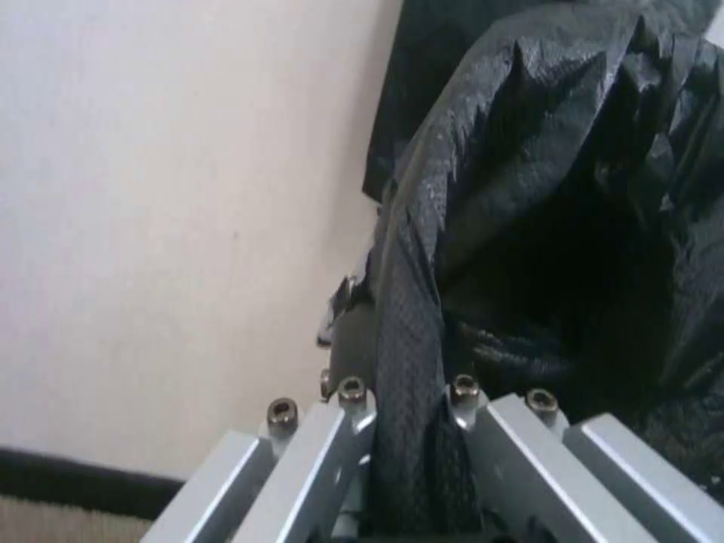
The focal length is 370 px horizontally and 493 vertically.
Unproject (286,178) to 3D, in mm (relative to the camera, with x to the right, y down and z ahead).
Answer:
(-79, -79, 380)

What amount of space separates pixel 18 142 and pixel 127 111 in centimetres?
10.2

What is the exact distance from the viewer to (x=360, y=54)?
34.1cm

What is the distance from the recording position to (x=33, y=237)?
36.1 centimetres

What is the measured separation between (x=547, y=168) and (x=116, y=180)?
0.386 m

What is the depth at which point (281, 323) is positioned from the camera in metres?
0.436

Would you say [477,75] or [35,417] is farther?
[35,417]

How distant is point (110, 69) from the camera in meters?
0.320

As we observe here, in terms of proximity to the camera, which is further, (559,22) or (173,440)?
(173,440)

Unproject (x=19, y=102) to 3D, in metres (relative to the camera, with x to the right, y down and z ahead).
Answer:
(-0.308, -0.119, 0.322)

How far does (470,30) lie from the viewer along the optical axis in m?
0.294

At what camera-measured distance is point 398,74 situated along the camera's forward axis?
0.303 m

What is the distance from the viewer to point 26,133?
33.0 cm

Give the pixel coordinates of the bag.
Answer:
(558,188)

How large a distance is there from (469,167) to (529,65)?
0.030 meters

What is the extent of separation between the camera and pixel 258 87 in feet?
1.127

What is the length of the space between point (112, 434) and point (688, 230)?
1.824ft
